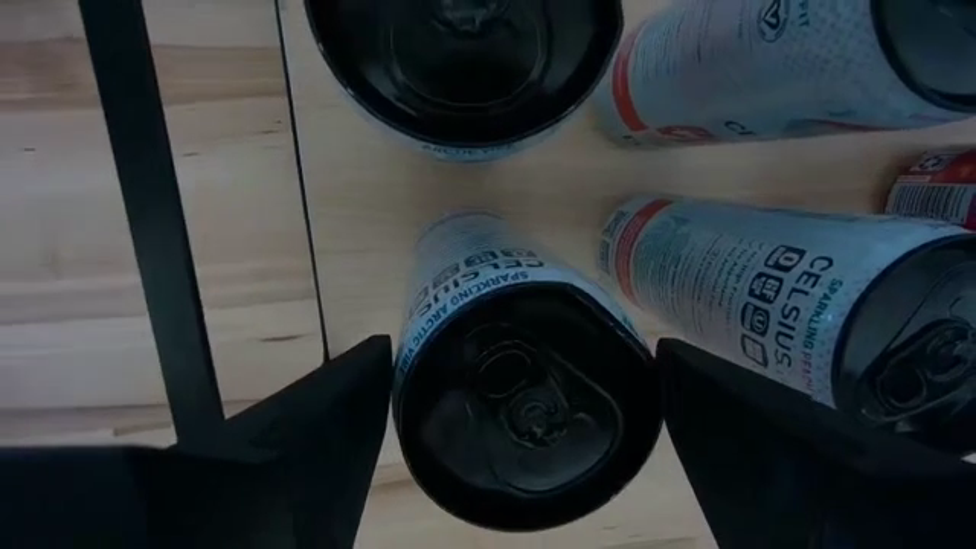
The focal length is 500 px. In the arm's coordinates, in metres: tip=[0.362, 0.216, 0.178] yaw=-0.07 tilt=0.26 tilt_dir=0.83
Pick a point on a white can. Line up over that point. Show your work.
White can: at (754, 275)
Going straight down, the gripper lands at: (537, 365)
Offset right in the image ≈ 0.067 m
Offset up in the image ≈ 0.015 m
Image right, in the arm's axes = (cos(yaw), sin(yaw)) = (cos(-0.07), sin(-0.07)) = (0.998, -0.070)
Image up, in the arm's axes = (-sin(yaw), cos(yaw)) = (0.070, 0.998)
Move = offset right × image right + offset up × image up = 0.067 × (0.998, -0.070) + 0.015 × (0.070, 0.998) = (0.068, 0.010) m
Goal = tip + move = (0.362, 0.216) + (0.068, 0.010) = (0.430, 0.226) m
Distance to move = √(0.068² + 0.010²) = 0.069 m
Already lined up (within 0.02 m)? 0.069 ≥ 0.02, so no
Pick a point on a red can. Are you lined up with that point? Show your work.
Red can: at (934, 191)
Going straight down, the gripper lands at: (537, 365)
Offset right in the image ≈ 0.231 m
Offset up in the image ≈ 0.040 m
Image right, in the arm's axes = (cos(yaw), sin(yaw)) = (cos(-0.07), sin(-0.07)) = (0.998, -0.070)
Image up, in the arm's axes = (-sin(yaw), cos(yaw)) = (0.070, 0.998)
Move = offset right × image right + offset up × image up = 0.231 × (0.998, -0.070) + 0.040 × (0.070, 0.998) = (0.233, 0.024) m
Goal = tip + move = (0.362, 0.216) + (0.233, 0.024) = (0.595, 0.240) m
Distance to move = √(0.233² + 0.024²) = 0.234 m
Lined up (within 0.02 m)? 0.234 ≥ 0.02, so no
